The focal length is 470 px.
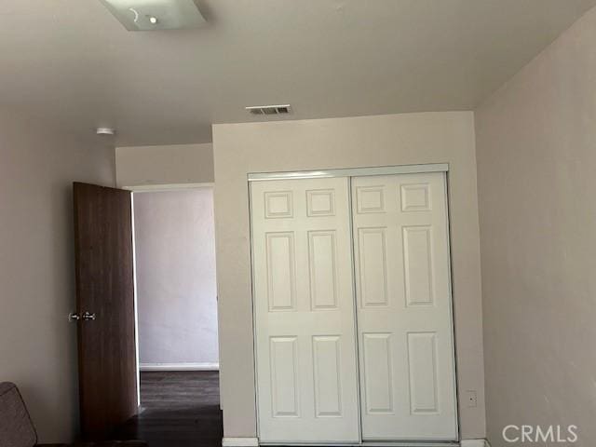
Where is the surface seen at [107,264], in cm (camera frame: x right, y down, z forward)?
(-155, 33, 385)

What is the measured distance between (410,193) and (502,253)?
797mm

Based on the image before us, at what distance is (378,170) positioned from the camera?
3406 millimetres

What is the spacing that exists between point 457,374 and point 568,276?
1537mm

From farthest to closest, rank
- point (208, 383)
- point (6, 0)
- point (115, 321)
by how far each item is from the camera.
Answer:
1. point (208, 383)
2. point (115, 321)
3. point (6, 0)

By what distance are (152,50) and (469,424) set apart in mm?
3109

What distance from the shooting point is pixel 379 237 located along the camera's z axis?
11.3 feet

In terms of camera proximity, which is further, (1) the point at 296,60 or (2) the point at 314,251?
(2) the point at 314,251

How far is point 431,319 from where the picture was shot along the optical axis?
3389 millimetres

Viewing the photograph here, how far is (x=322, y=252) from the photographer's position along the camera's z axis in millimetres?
3459

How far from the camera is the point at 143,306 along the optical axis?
18.8ft

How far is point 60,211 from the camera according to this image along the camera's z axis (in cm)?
347

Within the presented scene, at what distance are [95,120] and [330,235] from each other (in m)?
1.83

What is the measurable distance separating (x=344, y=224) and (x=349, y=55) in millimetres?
1481

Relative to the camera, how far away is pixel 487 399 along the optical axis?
3.26 m

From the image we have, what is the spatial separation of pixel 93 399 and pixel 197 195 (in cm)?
272

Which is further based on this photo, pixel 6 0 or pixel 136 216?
pixel 136 216

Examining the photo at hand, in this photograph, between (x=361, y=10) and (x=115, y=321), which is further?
(x=115, y=321)

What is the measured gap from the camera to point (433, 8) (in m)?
1.75

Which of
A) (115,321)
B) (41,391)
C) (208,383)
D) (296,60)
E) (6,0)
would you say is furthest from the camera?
(208,383)

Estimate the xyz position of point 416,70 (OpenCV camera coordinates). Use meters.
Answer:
(0.61, -0.79, 2.43)

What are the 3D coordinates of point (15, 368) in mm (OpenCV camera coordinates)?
(-1745, 894, 2926)

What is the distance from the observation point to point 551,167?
218 centimetres
